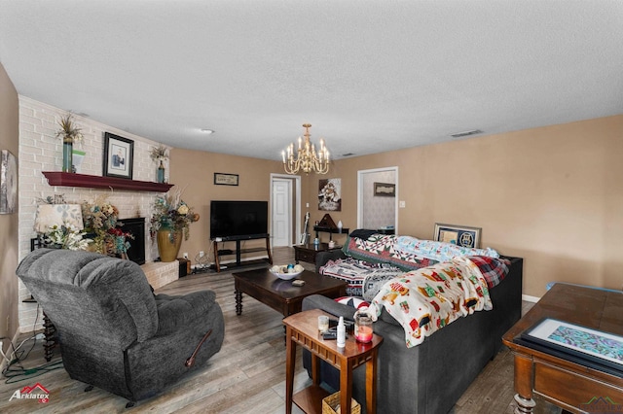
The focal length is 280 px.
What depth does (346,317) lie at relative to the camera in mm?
1712

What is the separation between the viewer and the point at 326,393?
5.86 ft

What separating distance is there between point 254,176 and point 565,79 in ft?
17.2

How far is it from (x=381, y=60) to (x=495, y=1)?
2.35 ft

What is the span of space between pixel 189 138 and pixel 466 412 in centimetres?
458

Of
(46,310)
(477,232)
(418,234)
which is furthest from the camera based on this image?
(418,234)

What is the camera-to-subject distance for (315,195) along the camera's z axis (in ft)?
23.1

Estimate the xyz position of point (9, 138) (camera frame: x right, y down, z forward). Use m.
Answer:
(-2.54, -0.58, 2.34)

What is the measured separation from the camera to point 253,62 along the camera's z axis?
2008mm

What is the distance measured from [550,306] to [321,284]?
1.87m

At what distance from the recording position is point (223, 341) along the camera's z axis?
2.55 meters

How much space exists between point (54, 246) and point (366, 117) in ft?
11.1

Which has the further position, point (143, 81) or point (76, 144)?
point (76, 144)

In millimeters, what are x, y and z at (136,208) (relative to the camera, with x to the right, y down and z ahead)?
(-2718, 23, 4328)

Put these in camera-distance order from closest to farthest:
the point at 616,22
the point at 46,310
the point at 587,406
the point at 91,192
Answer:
the point at 587,406
the point at 616,22
the point at 46,310
the point at 91,192

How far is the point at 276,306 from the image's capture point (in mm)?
2592

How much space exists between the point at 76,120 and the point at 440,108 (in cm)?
416

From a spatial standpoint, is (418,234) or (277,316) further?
(418,234)

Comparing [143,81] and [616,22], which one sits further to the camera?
[143,81]

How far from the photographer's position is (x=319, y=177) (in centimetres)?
690

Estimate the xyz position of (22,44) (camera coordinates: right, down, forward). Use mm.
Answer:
(-1853, -1047, 1786)

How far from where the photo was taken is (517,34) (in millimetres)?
1640

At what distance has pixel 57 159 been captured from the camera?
3066 mm
